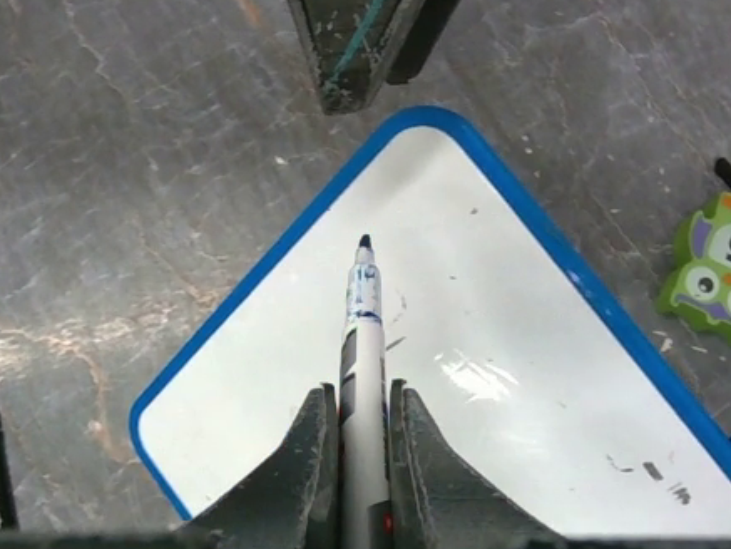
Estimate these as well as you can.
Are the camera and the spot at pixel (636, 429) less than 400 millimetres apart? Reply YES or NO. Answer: YES
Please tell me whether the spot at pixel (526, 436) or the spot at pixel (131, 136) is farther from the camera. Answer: the spot at pixel (131, 136)
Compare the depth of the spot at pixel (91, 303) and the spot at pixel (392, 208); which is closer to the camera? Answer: the spot at pixel (392, 208)
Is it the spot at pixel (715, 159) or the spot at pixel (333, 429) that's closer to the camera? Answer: the spot at pixel (333, 429)
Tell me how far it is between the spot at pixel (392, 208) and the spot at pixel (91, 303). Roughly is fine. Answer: 197 millimetres
